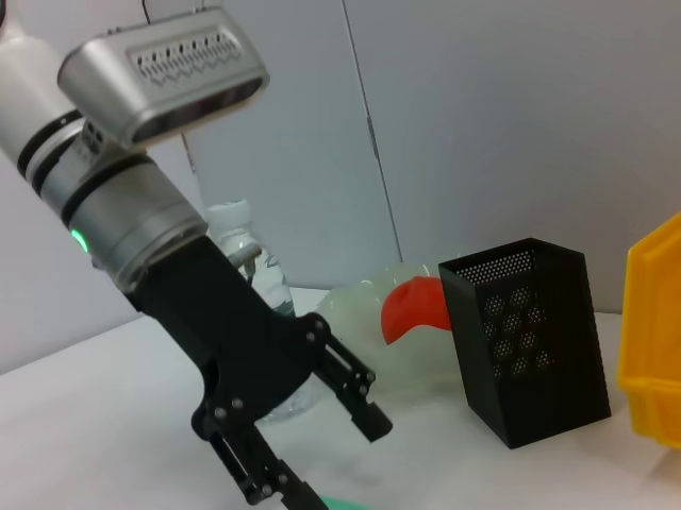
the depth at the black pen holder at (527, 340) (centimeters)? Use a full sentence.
Measured from the camera, the black pen holder at (527, 340) is 39.3 cm away.
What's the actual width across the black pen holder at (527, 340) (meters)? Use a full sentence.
The physical width of the black pen holder at (527, 340) comes out to 0.094 m.
